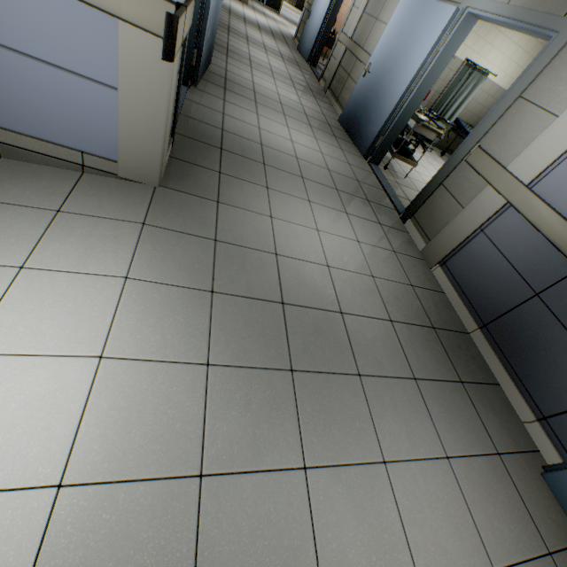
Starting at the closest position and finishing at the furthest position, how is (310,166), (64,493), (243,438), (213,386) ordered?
(64,493), (243,438), (213,386), (310,166)

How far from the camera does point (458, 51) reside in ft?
22.3

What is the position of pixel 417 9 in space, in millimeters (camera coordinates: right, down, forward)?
(1949, -3982, 4117)

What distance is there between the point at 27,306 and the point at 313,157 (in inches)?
145

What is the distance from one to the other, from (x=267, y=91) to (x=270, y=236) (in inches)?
163

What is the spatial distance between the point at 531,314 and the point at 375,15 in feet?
21.0

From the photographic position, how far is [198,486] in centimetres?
118

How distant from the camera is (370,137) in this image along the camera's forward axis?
4.76 meters

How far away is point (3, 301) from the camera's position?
1378 millimetres

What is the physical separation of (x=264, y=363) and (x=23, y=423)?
1065mm

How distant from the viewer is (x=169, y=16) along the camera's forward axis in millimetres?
1277

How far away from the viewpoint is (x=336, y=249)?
2.76 m

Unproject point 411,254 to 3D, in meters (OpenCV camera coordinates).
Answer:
(1.51, -0.34, 3.34)

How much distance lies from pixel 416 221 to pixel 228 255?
2696 mm

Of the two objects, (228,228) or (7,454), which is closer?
(7,454)

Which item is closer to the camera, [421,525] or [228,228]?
[421,525]

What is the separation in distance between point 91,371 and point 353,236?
2.57m

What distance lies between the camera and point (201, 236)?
212 centimetres

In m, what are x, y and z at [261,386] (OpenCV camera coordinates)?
(-0.12, 0.57, 1.57)

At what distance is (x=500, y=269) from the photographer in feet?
8.59

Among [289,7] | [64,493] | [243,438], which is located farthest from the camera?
[289,7]

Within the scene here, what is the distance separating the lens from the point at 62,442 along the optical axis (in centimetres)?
110

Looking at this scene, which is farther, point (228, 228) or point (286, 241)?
point (286, 241)
